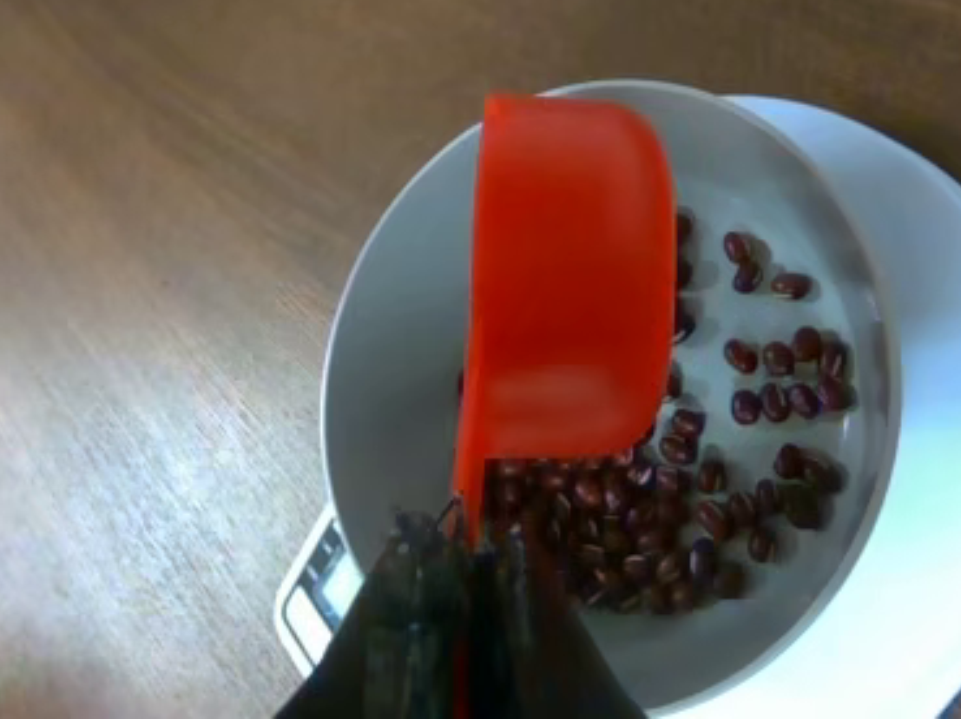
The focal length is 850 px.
### Determine the physical width of the orange scoop. Report lengths in meters. Digits only.
0.026

### Find which of the bowl and the orange scoop lies farther from the camera.
bowl

### Tell me the distance between the bowl @ [748, 183] and the orange scoop @ [574, 199]. Report lengths in meters. Digits only.
0.079

### Check the length of the orange scoop. Report lengths in meters. Digits only.
0.047

### What's the depth to the scale in meters? Digits only.
0.159

